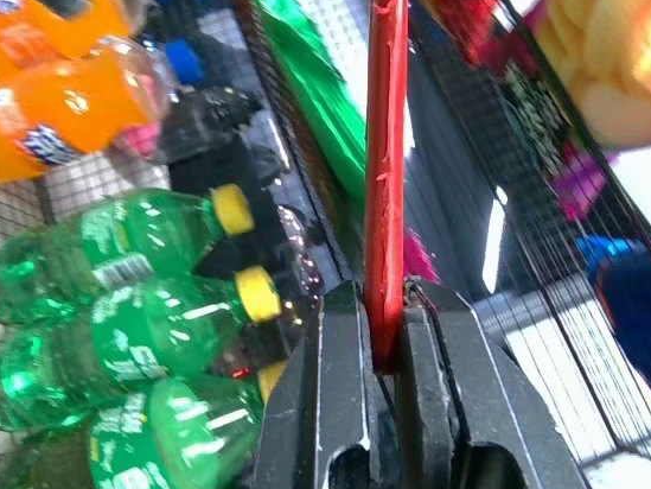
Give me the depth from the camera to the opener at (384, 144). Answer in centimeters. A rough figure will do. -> approx. 9 centimeters
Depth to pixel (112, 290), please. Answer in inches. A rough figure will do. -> approx. 11 inches
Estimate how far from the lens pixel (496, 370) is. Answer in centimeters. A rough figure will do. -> approx. 7 centimeters
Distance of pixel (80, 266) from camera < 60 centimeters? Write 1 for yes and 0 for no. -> 1
